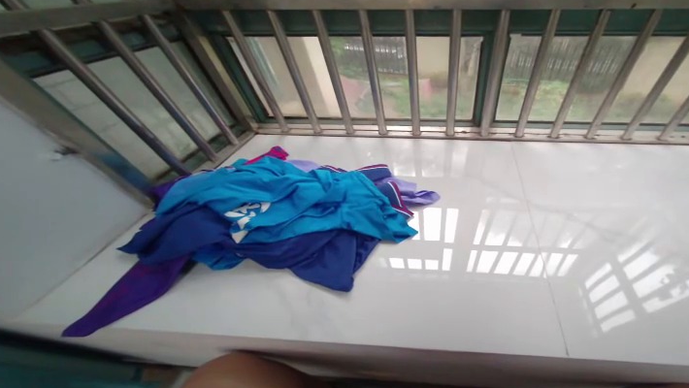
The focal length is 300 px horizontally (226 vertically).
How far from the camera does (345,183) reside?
0.62m

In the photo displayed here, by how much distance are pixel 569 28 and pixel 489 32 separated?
0.574 ft

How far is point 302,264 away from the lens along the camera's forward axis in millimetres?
578

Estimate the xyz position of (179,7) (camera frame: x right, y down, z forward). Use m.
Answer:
(-0.333, -0.520, 0.723)

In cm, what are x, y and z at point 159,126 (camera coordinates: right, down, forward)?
(-91.3, -46.9, 186.1)

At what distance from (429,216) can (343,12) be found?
96.7cm

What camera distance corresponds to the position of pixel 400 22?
2.147 ft

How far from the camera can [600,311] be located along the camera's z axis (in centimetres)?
136.1

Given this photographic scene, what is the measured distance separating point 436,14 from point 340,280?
73.0 centimetres

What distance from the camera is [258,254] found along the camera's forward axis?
591 millimetres

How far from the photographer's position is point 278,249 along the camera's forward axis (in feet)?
1.89

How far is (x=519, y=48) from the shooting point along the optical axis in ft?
2.17

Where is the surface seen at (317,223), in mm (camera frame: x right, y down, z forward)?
(-43, 69, 581)

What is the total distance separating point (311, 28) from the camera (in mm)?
719

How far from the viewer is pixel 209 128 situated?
0.93 m
